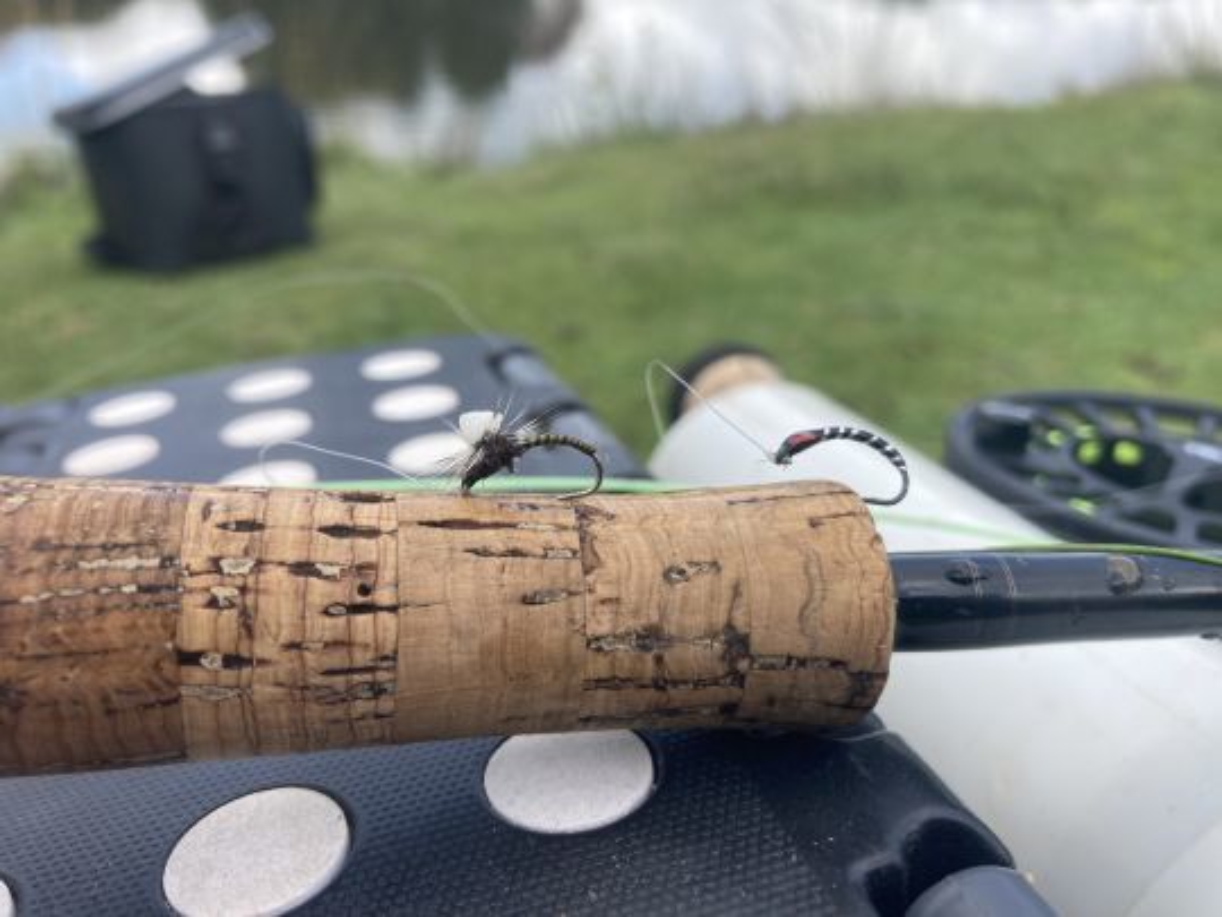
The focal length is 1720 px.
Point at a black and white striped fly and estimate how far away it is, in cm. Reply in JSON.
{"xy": [852, 435], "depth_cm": 17.8}
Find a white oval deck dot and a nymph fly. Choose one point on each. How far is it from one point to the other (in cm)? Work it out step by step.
White oval deck dot: pixel (569, 780), depth ≈ 17.9 cm
Nymph fly: pixel (510, 449), depth ≈ 16.7 cm
Difference across the image ≈ 3.5 cm
Depth difference = 17.9 − 16.7 = 1.2 cm
Total distance = √(difference across the image² + depth difference²) = √(3.5² + 1.2²) = 3.7 cm
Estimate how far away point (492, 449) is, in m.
0.166
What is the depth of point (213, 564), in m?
0.156
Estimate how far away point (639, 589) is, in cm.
16.4
